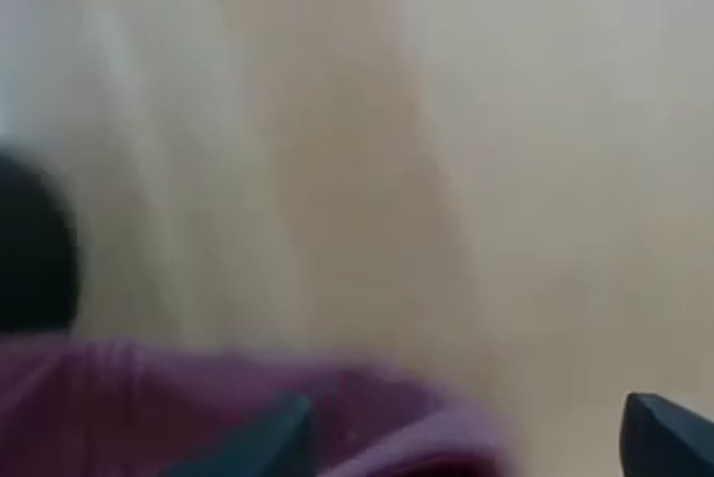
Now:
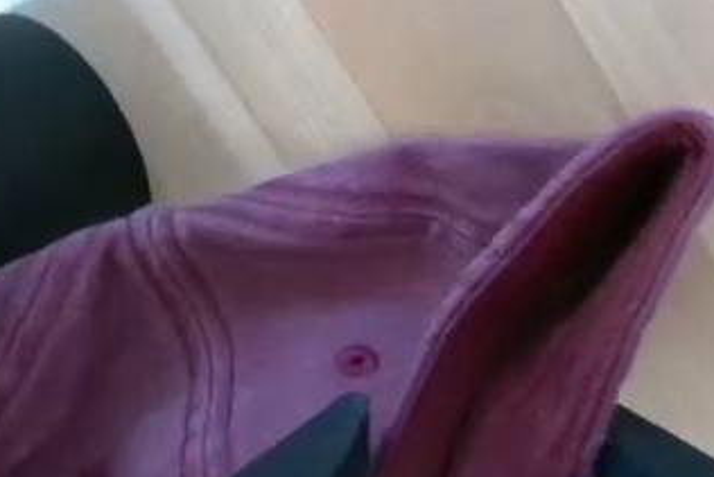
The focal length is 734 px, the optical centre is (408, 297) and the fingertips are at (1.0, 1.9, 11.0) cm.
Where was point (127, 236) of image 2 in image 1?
[88, 358]
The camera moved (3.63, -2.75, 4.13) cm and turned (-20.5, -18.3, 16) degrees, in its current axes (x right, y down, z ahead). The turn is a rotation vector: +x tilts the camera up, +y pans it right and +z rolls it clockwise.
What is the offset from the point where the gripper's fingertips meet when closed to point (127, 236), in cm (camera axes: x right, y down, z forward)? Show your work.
Match in image 1: (88, 358)
Lens distortion: small
Without the rotation = (88, 358) rotated by (20.5, 18.3, -16) degrees = (328, 148)
Shift in x = 328 - 127 = 201 px
Pixels from centre = 328 - 408 = -80 px
Depth = (focal length · move right - pixels from centre · move ahead) / shift = (734 · 3.63 - (-80) · 4.13) / 201 = (2664.42 - (-330.4)) / 201 = 2994.82 / 201 = 14.9 cm
Right of the camera = (x - centre x) · depth / focal length = (127 - 408) · 14.9 / 734 = -5.7 cm
Down from the camera = (y - centre y) · depth / focal length = (236 - 297) · 14.9 / 734 = -1.2 cm
Offset = (right, down, depth) - fingertips = (-5.7, -1.2, 14.9) - (1.0, 1.9, 11.0) = (-6.7, -3.1, 3.9) cm
Is that point where the fingertips would close? no
